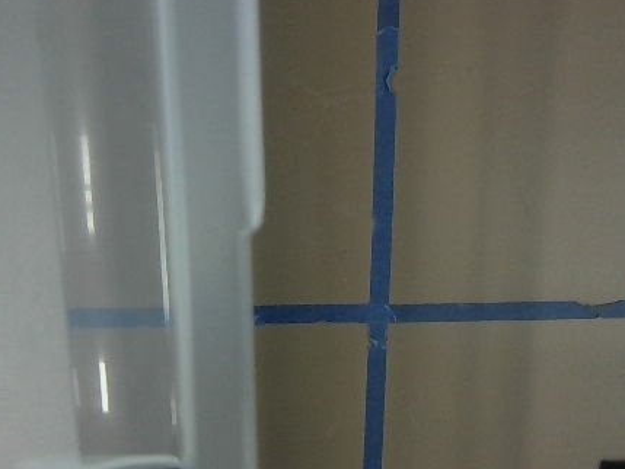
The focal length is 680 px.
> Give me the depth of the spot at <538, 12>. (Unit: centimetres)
30.6 centimetres
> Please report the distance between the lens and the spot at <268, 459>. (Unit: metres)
0.354 metres
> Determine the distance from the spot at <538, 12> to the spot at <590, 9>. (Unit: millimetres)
25 millimetres
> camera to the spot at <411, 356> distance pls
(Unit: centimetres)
34.5 centimetres
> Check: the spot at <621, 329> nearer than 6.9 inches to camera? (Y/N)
N
